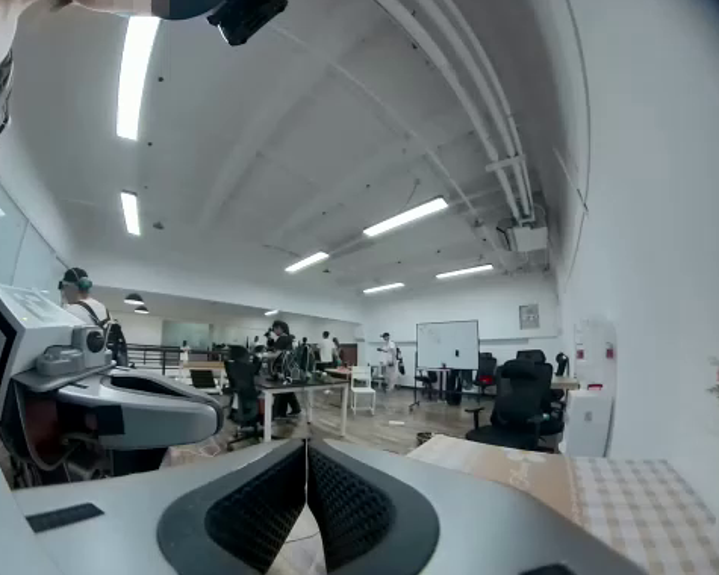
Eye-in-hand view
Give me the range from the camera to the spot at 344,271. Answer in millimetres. 6223 mm
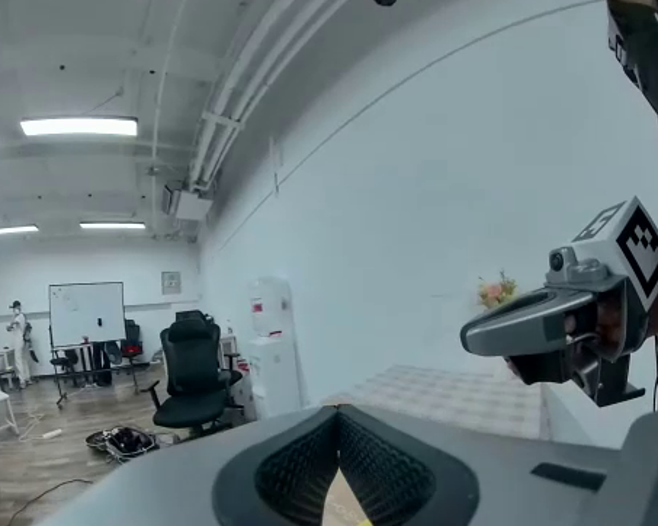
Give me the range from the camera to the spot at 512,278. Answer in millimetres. 612 mm
